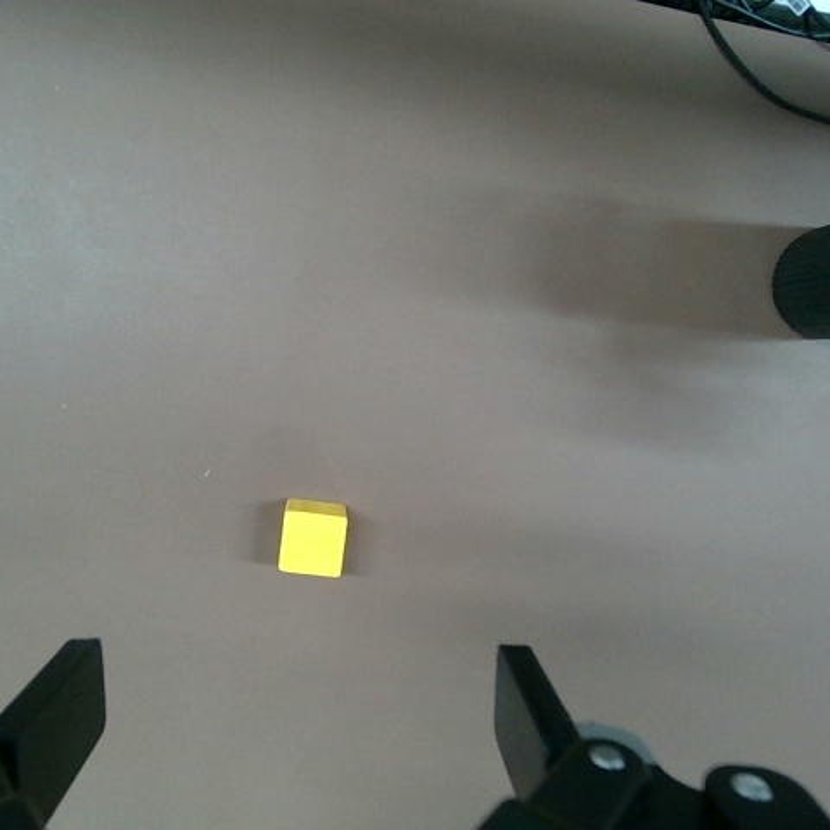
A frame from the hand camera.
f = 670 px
Grasp planning: width of the yellow cube seen at (313, 535)? Measure in inches. Return JSON. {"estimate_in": 2.0}
Distance of the yellow cube seen at (313, 535) from the lens? Measure in inches. Return JSON. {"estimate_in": 20.7}
